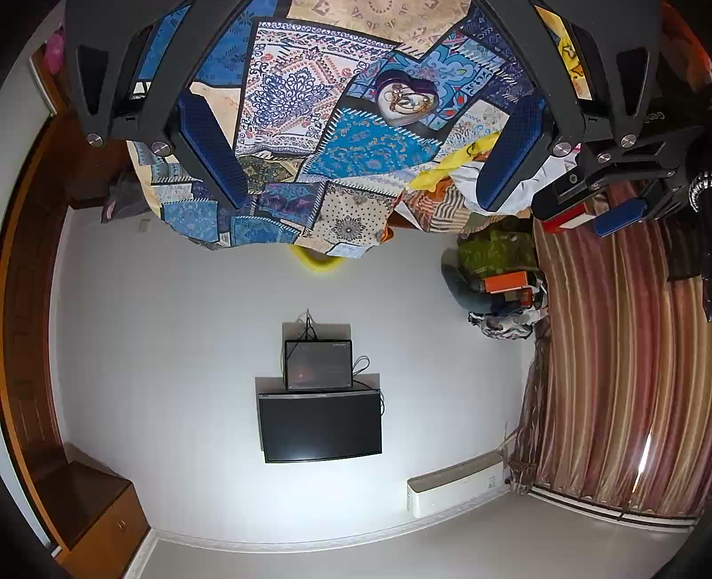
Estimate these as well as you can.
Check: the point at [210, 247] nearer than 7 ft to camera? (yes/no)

Yes.

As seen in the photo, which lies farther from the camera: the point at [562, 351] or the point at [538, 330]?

The point at [538, 330].

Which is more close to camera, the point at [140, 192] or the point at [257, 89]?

The point at [257, 89].

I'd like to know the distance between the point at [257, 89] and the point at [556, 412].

Approx. 8.0 ft.

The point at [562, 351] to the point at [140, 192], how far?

Approx. 9.7 ft.

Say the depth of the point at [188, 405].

Approx. 4.2 ft.

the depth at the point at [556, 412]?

Approx. 5.2 ft.

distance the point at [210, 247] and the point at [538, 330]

Approx. 7.6 ft.

